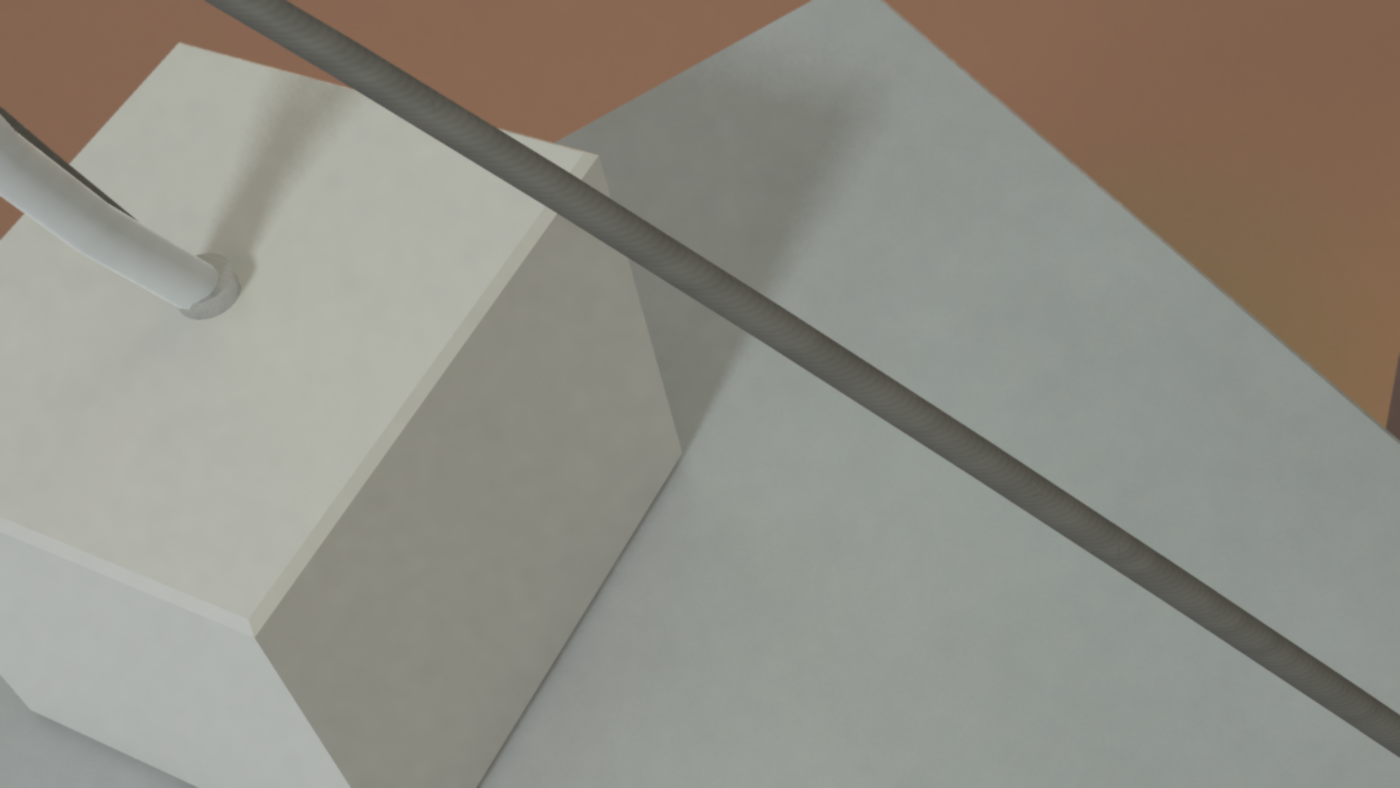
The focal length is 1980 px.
Which of these two is further from the camera: the surface at (697, 613), the surface at (571, 138)?
Options: the surface at (571, 138) | the surface at (697, 613)
the surface at (571, 138)

What's the range from the camera to the surface at (1274, 414)?
Options: 23.3 cm | 47.6 cm
47.6 cm

Determine whether the surface at (568, 674) is positioned at a distance of less than 34 cm from the camera.
Options: No | Yes
No

Along the camera's viewing axis, how much farther is the surface at (503, 119) than the surface at (82, 182)?
Options: 130.2 cm | 264.5 cm | 537.3 cm
130.2 cm

how far away is the surface at (706, 248) from the camera in this shot
Options: 18.8 cm | 31.9 cm | 53.9 cm
53.9 cm

